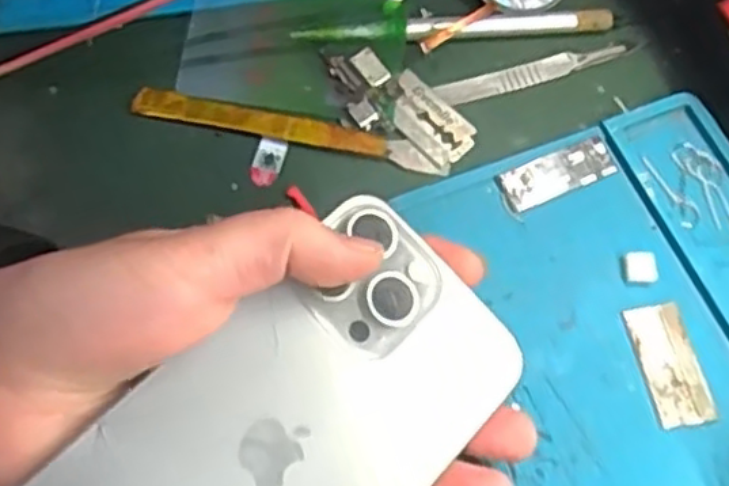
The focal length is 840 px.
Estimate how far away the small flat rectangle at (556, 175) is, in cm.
30.9
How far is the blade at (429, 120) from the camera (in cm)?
31.9
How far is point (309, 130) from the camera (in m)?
0.314
